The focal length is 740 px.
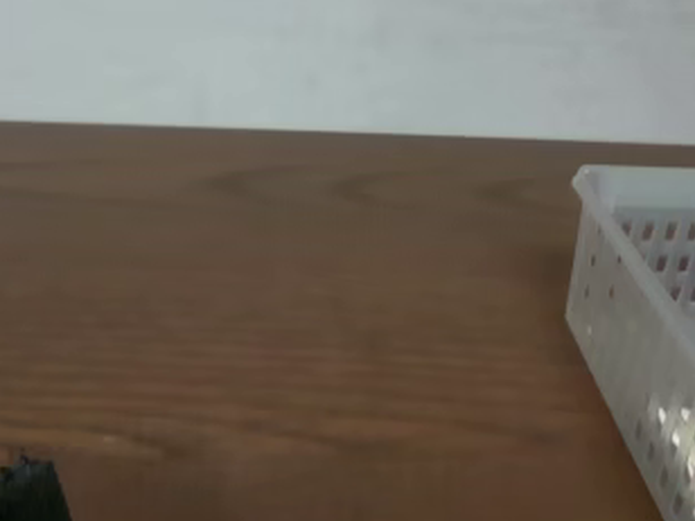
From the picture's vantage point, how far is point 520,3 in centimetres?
56.4

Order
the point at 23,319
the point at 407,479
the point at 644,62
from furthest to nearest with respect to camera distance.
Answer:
the point at 644,62 > the point at 23,319 > the point at 407,479

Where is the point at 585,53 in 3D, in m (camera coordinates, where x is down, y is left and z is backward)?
(-0.172, -0.197, -0.589)

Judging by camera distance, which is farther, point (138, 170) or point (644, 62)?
point (644, 62)

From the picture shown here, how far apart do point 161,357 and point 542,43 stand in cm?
39.6

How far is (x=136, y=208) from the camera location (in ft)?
1.63

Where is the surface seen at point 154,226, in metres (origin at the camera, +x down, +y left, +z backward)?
(-0.022, 0.122, -0.479)

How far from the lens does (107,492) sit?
11.98 inches

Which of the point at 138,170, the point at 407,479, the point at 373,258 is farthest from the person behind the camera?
the point at 138,170

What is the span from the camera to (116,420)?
0.34 metres

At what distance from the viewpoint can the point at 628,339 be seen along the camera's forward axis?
1.073 ft

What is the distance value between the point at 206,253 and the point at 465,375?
0.18 m

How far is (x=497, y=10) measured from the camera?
22.27 inches

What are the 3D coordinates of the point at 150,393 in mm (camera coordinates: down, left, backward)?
(62, 92, -353)

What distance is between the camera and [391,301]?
42.4 centimetres

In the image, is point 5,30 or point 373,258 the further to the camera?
point 5,30

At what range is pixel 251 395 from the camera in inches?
13.94

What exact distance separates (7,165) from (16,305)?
17.3cm

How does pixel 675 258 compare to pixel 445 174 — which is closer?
pixel 675 258

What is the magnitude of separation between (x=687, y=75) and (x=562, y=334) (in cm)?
32.8

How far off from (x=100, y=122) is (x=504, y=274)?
355 mm

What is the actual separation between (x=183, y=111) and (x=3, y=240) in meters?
0.20

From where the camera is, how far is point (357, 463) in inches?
12.68
